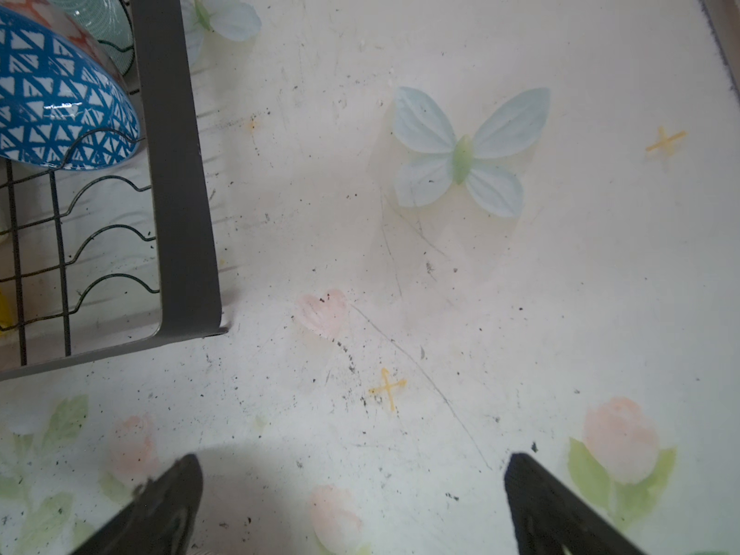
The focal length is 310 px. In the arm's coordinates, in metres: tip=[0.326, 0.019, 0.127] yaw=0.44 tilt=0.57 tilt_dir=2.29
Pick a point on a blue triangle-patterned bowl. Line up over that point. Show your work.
Blue triangle-patterned bowl: at (16, 91)
Going straight down, the gripper lands at: (382, 388)
Gap right in the picture ≈ -0.252 m
Gap up in the picture ≈ 0.195 m
Picture right, in the arm's axes = (cos(yaw), sin(yaw)) = (cos(0.44), sin(0.44)) = (0.905, 0.426)
Picture up, in the arm's axes = (-sin(yaw), cos(yaw)) = (-0.426, 0.905)
Move = gap right × picture right + gap up × picture up = -0.252 × (0.905, 0.426) + 0.195 × (-0.426, 0.905) = (-0.311, 0.069) m
New position = tip + move = (0.326, 0.019) + (-0.311, 0.069) = (0.015, 0.088) m
Length of the move = √((-0.311)² + 0.069²) = 0.319 m
Lined up to begin with (within 0.02 m)? 0.319 ≥ 0.02, so no
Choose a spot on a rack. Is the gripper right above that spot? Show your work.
Rack: at (189, 295)
Going straight down, the gripper lands at: (382, 388)
Gap right in the picture ≈ -0.106 m
Gap up in the picture ≈ 0.057 m
Picture right, in the arm's axes = (cos(yaw), sin(yaw)) = (cos(0.44), sin(0.44)) = (0.905, 0.426)
Picture up, in the arm's axes = (-sin(yaw), cos(yaw)) = (-0.426, 0.905)
Move = gap right × picture right + gap up × picture up = -0.106 × (0.905, 0.426) + 0.057 × (-0.426, 0.905) = (-0.120, 0.006) m
New position = tip + move = (0.326, 0.019) + (-0.120, 0.006) = (0.206, 0.025) m
Length of the move = √((-0.120)² + 0.006²) = 0.120 m
Lined up (within 0.02 m)? 0.120 ≥ 0.02, so no
